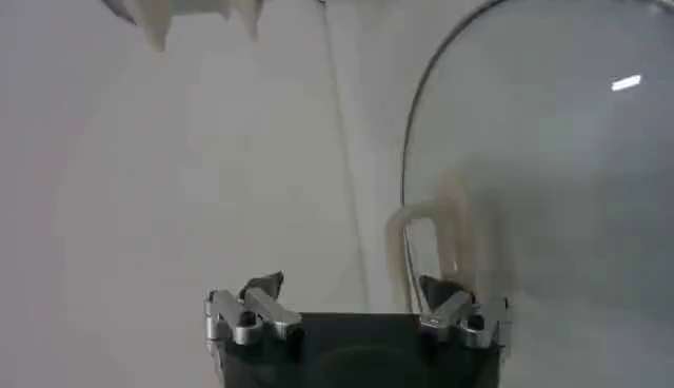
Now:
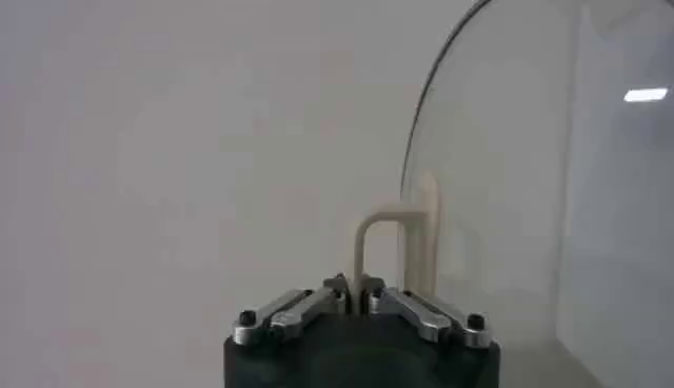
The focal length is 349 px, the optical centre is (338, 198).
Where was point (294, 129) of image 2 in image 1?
[82, 148]
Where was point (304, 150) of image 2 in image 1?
[95, 167]
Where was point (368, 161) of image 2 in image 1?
[161, 169]
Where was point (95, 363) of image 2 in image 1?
out of view
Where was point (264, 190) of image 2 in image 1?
[57, 214]
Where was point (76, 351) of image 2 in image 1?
out of view
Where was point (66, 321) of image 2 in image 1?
out of view
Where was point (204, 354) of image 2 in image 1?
out of view
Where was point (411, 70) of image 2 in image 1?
[190, 80]
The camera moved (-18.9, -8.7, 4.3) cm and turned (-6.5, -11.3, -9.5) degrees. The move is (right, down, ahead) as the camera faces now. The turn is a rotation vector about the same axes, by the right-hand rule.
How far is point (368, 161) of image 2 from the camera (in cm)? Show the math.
Match in image 1: (161, 169)
Lens distortion: small
Without the rotation = (161, 169) rotated by (6.5, 11.3, 9.5) degrees = (248, 110)
Shift in x = 248 - 368 = -120 px
Pixels from centre = 248 - 338 = -90 px
Depth = (focal length × move right - pixels from centre × move ahead) / shift = (349 × (-18.9) - (-90) × 4.3) / (-120) = (-6596.1 - (-387)) / (-120) = -6209.1 / (-120) = 51.7 cm
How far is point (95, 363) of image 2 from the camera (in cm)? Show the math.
Match in image 1: out of view, so can't triangulate
Depth ≈ 59.3 cm
